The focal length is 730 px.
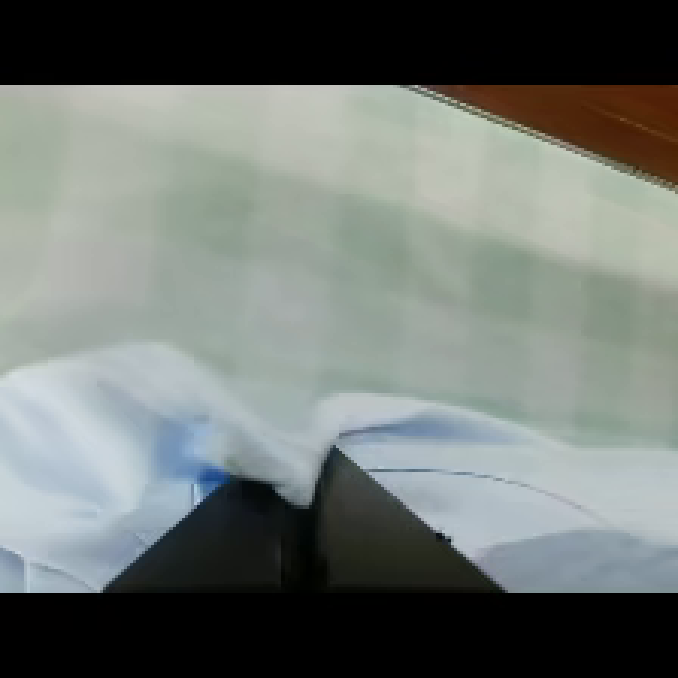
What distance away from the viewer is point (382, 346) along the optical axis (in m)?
0.330

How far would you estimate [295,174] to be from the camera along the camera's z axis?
313mm

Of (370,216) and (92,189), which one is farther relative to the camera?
(370,216)

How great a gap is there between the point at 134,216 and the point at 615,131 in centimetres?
27.3

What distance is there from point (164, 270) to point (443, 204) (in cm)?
14.1

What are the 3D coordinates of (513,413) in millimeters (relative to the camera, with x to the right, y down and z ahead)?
(98, 31, 363)

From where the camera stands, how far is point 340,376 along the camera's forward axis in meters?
0.318

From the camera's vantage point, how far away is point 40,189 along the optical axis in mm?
266

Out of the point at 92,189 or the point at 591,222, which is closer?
the point at 92,189

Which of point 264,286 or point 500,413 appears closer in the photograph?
point 264,286

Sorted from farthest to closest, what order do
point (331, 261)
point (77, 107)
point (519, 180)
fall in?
point (519, 180), point (331, 261), point (77, 107)

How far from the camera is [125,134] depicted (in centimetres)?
28.0

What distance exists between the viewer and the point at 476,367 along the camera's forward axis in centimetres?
35.4

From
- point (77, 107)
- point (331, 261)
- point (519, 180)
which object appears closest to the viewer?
point (77, 107)

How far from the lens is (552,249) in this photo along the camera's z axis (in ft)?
1.247

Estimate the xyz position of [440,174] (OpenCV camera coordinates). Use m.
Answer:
(0.060, -0.085, 0.348)

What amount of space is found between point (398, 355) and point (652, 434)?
0.176 metres

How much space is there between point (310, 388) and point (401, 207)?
0.097 metres

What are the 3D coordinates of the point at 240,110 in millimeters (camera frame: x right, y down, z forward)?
(-31, -100, 302)

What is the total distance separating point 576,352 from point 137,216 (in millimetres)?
238

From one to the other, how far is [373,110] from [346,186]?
3.9 centimetres

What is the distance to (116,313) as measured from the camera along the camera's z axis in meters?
0.276

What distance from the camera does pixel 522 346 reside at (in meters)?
0.368
